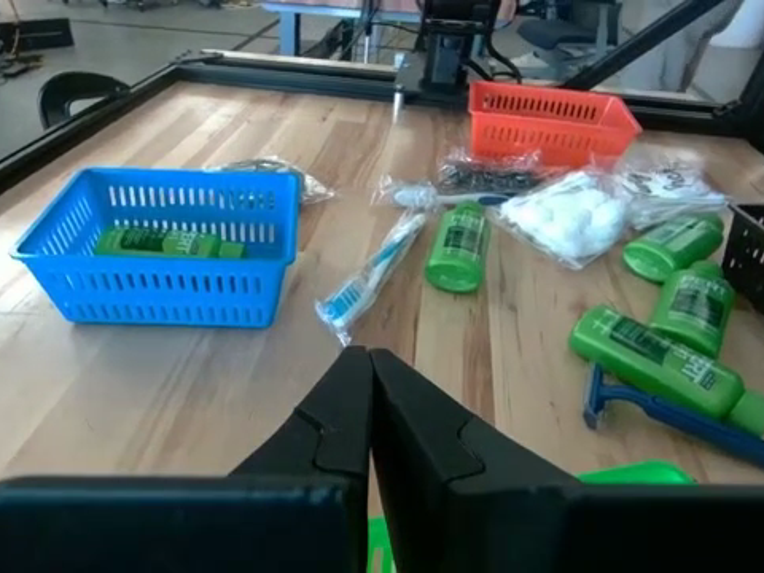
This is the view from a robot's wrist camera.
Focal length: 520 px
Query: Which sits in front relative to the camera, the white packet at (569, 217) or the bagged toothbrush at (343, 307)? Reply in plain English.
Result: From the camera's viewpoint, the closer of the white packet at (569, 217) and the bagged toothbrush at (343, 307) is the bagged toothbrush.
Query: What's the length of the vector from the white packet at (569, 217) to the bagged toothbrush at (343, 307)? Report lengths in centimetres. Reply in plain English.
Result: Between the white packet at (569, 217) and the bagged toothbrush at (343, 307), the distance is 20.4 cm.
Query: Width across the white packet at (569, 217), please. Report lengths in centimetres. Reply in plain English.
Result: The white packet at (569, 217) is roughly 8.1 cm across.
